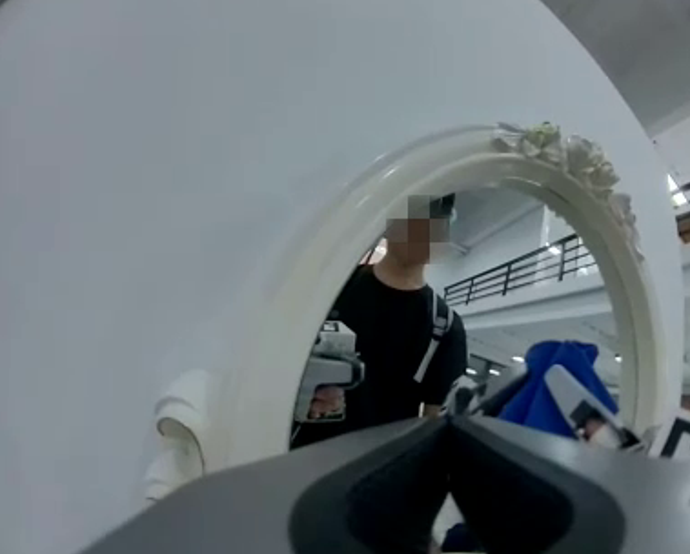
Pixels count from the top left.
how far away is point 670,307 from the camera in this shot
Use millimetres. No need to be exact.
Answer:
313 mm
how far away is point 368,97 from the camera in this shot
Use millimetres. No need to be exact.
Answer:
264 mm
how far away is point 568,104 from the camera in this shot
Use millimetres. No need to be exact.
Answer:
350 mm
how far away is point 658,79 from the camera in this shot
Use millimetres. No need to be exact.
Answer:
1410 mm
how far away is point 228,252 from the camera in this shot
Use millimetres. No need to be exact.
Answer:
221 mm
